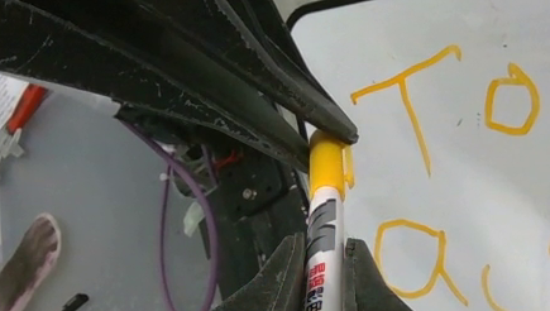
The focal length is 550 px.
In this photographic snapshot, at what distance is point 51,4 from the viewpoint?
14.7cm

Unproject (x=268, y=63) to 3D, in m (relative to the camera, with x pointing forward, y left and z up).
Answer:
(0.170, 0.001, 0.028)

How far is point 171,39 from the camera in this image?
6.95 inches

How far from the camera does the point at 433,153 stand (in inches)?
11.43

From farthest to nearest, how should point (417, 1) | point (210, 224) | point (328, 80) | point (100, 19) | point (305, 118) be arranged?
point (210, 224)
point (328, 80)
point (417, 1)
point (305, 118)
point (100, 19)

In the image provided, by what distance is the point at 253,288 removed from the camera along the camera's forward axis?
4.11 inches

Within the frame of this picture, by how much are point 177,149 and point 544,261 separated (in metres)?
0.430

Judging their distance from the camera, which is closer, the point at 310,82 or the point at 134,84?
the point at 134,84

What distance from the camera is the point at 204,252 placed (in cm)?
57.1

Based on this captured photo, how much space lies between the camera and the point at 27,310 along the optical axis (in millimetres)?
754

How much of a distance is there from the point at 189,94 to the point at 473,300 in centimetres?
21.4

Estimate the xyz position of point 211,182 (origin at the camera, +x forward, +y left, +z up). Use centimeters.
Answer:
(56.7, 6.2, -2.8)

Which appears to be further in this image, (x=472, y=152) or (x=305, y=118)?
(x=472, y=152)

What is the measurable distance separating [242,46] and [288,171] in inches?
14.80

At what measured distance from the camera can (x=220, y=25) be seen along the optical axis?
0.521 ft

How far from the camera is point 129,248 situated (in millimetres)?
651

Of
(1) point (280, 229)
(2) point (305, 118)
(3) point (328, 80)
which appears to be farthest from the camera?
(1) point (280, 229)

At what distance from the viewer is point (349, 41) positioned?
0.303 m

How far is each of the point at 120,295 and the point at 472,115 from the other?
0.493 metres

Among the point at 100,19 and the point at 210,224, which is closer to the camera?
the point at 100,19

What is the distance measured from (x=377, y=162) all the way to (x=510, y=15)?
0.360 ft

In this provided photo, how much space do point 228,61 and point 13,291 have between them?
72.8 centimetres

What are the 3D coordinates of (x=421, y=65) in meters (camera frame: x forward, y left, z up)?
(0.281, -0.076, 0.047)
